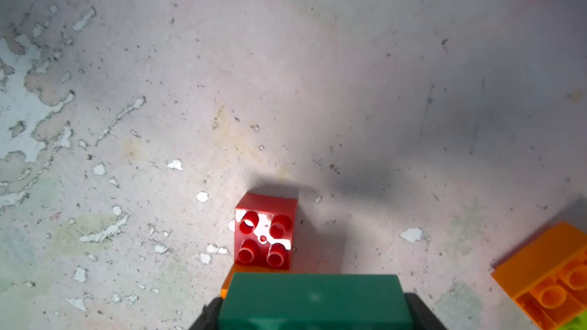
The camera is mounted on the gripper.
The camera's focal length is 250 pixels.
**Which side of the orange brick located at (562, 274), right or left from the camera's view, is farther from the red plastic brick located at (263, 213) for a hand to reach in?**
Right.

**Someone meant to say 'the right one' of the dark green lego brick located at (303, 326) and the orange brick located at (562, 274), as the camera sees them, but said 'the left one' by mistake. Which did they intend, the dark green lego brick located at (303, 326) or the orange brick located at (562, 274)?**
The orange brick.

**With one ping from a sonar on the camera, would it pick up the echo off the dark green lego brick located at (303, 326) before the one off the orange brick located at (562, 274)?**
Yes.

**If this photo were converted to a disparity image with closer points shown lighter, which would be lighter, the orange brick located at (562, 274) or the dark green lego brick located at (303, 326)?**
The dark green lego brick.

